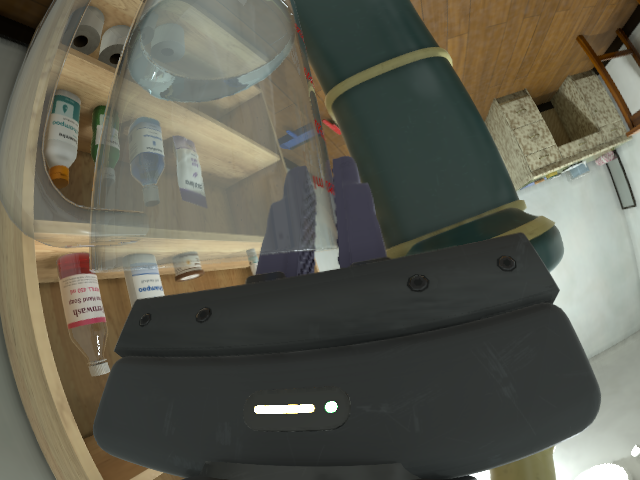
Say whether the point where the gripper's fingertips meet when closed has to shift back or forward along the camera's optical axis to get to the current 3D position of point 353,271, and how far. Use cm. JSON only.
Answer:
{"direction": "back", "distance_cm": 8.3}

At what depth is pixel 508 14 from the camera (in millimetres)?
983

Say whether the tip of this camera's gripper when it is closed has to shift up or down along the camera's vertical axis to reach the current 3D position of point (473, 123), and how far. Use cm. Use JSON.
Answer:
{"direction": "up", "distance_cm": 16.6}

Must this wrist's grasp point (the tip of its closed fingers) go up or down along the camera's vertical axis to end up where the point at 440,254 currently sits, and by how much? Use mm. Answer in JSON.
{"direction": "down", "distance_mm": 35}

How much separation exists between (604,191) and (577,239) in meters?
0.616

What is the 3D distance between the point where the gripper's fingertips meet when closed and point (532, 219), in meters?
0.285

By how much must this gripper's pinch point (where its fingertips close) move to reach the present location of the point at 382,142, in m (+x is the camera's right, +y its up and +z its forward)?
(0.105, 0.135, 0.333)

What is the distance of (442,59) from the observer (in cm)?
45.5

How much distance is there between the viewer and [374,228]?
0.311 ft

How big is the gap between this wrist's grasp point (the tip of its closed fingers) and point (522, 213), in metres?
0.292

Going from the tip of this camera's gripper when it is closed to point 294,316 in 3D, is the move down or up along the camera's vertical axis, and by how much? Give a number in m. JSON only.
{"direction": "down", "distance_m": 0.047}

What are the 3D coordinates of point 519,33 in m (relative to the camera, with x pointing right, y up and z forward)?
(1.136, 1.176, 1.137)

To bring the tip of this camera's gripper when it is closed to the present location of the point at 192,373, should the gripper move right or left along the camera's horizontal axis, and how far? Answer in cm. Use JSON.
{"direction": "left", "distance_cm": 2.9}

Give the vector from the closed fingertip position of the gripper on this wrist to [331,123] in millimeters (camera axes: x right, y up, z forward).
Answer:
(68, 675, 1565)

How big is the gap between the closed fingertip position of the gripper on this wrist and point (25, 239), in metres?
0.354

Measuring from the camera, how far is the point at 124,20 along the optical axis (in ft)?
1.801

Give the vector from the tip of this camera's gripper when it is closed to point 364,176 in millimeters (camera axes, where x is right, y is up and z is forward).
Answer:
(76, 80, 362)

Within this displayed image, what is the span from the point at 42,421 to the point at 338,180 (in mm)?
501

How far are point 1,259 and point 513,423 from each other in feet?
1.997

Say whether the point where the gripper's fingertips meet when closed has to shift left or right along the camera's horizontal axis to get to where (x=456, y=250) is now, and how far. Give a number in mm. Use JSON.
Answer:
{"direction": "right", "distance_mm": 29}
